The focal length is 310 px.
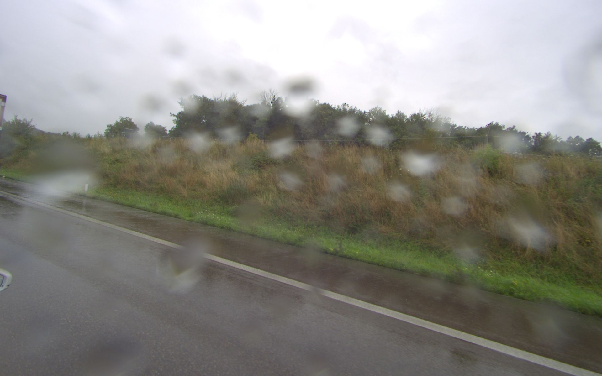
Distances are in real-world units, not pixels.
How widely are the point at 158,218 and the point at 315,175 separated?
309 inches

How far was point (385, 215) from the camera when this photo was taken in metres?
12.8

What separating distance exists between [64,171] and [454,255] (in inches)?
1225

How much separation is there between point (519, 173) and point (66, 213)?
682 inches

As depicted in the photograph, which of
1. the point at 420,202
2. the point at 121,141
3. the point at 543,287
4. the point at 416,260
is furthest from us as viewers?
the point at 121,141

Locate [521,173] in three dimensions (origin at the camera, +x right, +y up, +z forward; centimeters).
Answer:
(934, 93, 1316)

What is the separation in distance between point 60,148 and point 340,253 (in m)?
36.8

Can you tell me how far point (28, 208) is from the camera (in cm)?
1417

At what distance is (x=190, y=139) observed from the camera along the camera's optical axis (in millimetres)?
27573

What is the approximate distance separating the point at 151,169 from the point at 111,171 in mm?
4198

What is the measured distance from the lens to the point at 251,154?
20.3 meters

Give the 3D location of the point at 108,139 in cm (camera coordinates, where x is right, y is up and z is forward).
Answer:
(-2124, 601, 3393)

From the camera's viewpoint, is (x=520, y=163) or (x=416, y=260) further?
(x=520, y=163)

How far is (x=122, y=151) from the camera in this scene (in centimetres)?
2836

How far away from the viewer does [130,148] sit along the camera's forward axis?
28.2 meters

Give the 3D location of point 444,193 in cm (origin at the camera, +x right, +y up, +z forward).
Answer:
(586, 10, 1274)

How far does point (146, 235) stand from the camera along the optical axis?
25.7ft

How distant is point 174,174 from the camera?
20955 millimetres

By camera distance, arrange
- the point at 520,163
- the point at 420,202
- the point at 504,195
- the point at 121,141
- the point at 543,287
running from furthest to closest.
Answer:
the point at 121,141
the point at 520,163
the point at 420,202
the point at 504,195
the point at 543,287

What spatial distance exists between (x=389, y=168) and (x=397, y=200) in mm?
3565

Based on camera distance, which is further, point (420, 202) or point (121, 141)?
point (121, 141)

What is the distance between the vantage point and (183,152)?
2480 centimetres
